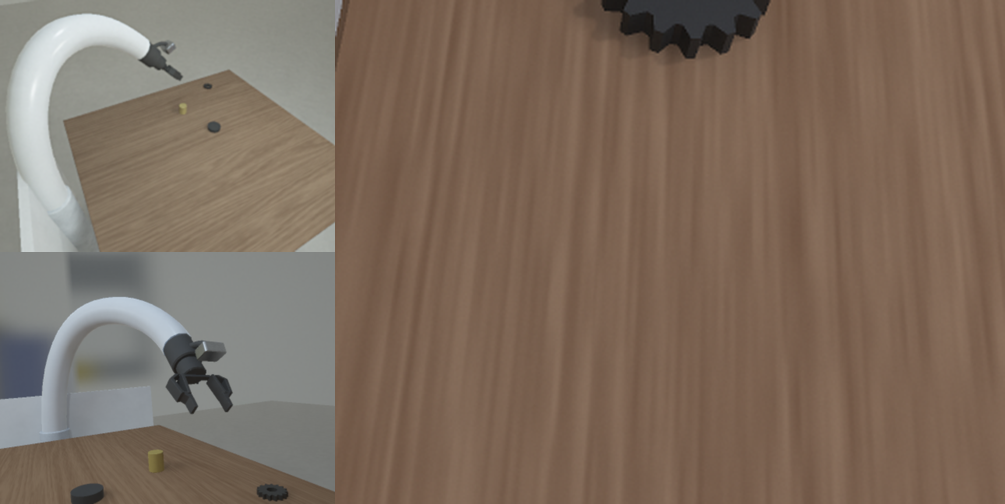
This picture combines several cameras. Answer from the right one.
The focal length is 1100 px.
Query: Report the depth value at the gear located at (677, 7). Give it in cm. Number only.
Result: 24.5
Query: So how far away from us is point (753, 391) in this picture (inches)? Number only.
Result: 8.4
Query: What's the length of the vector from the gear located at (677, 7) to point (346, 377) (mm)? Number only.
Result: 108
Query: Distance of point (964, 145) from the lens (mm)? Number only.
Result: 250
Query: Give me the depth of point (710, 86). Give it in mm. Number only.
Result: 246
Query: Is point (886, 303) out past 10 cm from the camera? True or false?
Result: True.
